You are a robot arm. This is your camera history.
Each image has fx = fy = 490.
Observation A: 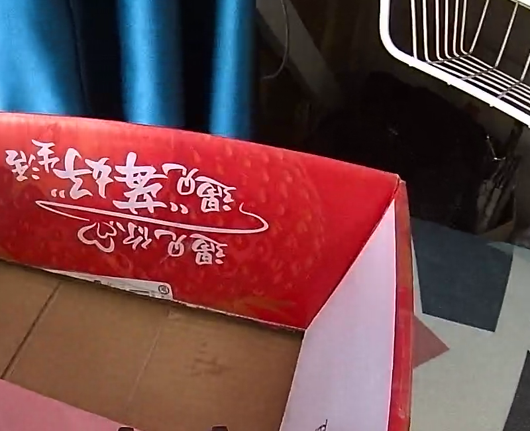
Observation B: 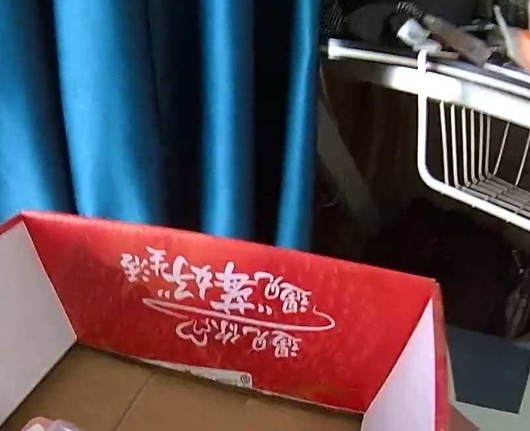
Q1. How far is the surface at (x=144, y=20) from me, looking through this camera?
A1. 16.1 inches

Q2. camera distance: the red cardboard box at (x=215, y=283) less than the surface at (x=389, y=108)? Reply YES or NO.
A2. YES

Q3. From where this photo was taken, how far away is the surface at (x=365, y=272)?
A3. 11.4 inches

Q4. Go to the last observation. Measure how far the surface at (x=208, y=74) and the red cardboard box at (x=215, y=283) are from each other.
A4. 8.4 inches

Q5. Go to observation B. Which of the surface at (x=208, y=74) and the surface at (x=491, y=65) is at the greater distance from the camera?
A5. the surface at (x=208, y=74)

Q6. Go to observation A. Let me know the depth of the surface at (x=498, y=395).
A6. 11.2 inches

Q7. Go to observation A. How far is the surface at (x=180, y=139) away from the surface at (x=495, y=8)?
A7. 15.8 inches

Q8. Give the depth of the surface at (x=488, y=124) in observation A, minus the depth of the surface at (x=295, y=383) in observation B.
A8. 15.7 inches

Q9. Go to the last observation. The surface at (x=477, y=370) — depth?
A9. 16.0 inches

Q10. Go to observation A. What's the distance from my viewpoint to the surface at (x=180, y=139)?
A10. 9.0 inches

